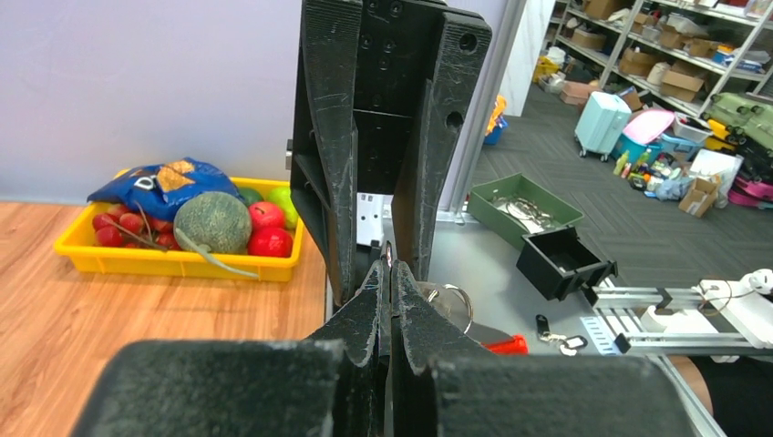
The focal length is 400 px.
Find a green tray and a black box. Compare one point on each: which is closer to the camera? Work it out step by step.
Green tray: at (513, 186), depth ≈ 102.1 cm
Black box: at (549, 269), depth ≈ 73.0 cm
Comparison: 73.0 < 102.1
Closer: black box
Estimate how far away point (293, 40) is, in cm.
69.5
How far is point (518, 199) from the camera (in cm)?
102.3
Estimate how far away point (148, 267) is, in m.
0.637
